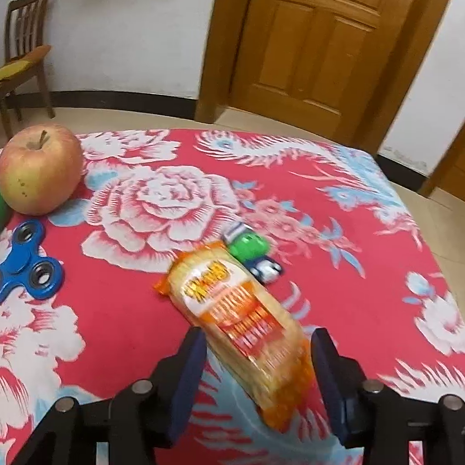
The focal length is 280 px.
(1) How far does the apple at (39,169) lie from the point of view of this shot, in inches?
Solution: about 4.9 in
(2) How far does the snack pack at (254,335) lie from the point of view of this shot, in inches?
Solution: about 5.0 in
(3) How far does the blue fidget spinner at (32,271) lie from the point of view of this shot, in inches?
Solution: about 5.1 in
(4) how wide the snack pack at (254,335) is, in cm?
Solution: about 4.2 cm
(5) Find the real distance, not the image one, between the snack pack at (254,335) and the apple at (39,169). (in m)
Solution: about 0.166 m
